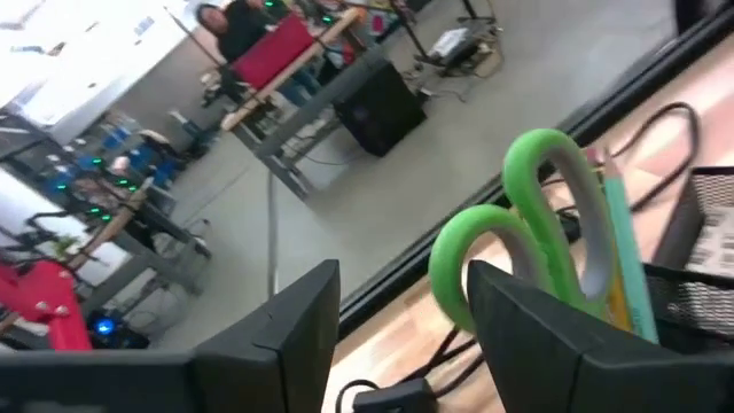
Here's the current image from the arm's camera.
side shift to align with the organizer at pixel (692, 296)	0.146 m to the right
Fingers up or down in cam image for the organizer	down
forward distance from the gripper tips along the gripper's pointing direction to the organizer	0.058 m
